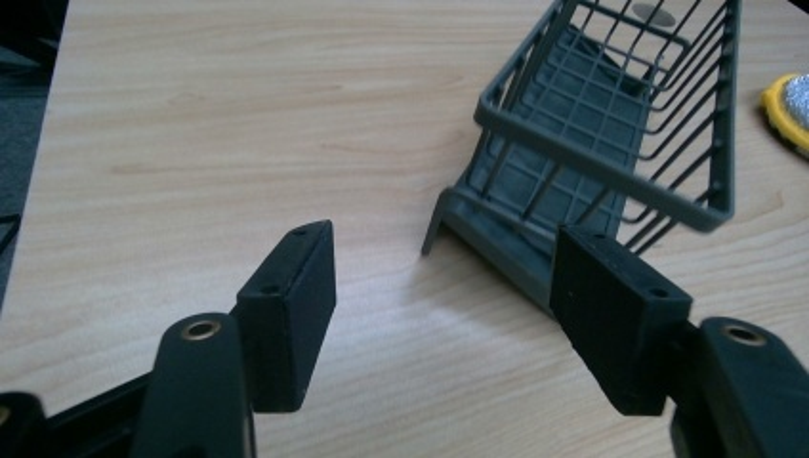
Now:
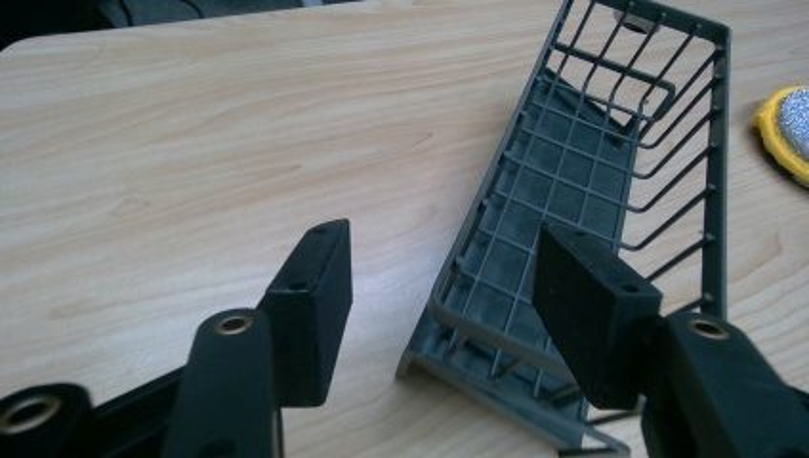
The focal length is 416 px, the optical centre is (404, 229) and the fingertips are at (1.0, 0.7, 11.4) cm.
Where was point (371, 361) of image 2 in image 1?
[398, 241]
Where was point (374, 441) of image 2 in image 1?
[400, 303]
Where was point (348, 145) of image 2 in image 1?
[386, 77]
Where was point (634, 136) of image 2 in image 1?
[645, 99]
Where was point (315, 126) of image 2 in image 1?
[357, 59]
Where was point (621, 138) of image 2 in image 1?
[630, 99]
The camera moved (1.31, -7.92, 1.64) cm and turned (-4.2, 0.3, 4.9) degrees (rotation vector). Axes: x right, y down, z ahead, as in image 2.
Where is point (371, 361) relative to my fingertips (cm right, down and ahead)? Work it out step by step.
Match in image 1: (398, 241)
Lens distortion: small
With the camera's turn undone = (398, 241) rotated by (4.2, -0.3, -4.9) degrees = (396, 211)
Parallax in y = 211 - 361 = -150 px
Pixels from centre = 211 - 229 = -18 px
Depth = (focal length * move down - pixels from centre * move ahead) / parallax = (416 * (-7.92) - (-18) * 1.64) / (-150) = (-3294.72 - (-29.52)) / (-150) = -3265.2 / (-150) = 21.8 cm
Right of the camera = (x - centre x) * depth / focal length = (371 - 404) * 21.8 / 416 = -1.7 cm
Down from the camera = (y - centre y) * depth / focal length = (361 - 229) * 21.8 / 416 = 6.9 cm
From the fingertips = (right, down, depth) - fingertips = (-1.7, 6.9, 21.8) - (1.0, 0.7, 11.4) = (-2.7, 6.2, 10.4) cm
Between the fingers? no
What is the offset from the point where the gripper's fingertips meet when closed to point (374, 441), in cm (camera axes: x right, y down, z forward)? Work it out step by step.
Match in image 1: (400, 303)
Lens distortion: small
With the camera's turn undone = (400, 303) rotated by (4.2, -0.3, -4.9) degrees = (403, 272)
Parallax in y = 272 - 441 = -169 px
Pixels from centre = 272 - 229 = 43 px
Depth = (focal length * move down - pixels from centre * move ahead) / parallax = (416 * (-7.92) - 43 * 1.64) / (-169) = (-3294.72 - 70.52) / (-169) = -3365.24 / (-169) = 19.9 cm
Right of the camera = (x - centre x) * depth / focal length = (374 - 404) * 19.9 / 416 = -1.4 cm
Down from the camera = (y - centre y) * depth / focal length = (441 - 229) * 19.9 / 416 = 10.1 cm
From the fingertips = (right, down, depth) - fingertips = (-1.4, 10.1, 19.9) - (1.0, 0.7, 11.4) = (-2.4, 9.4, 8.5) cm
Between the fingers? no
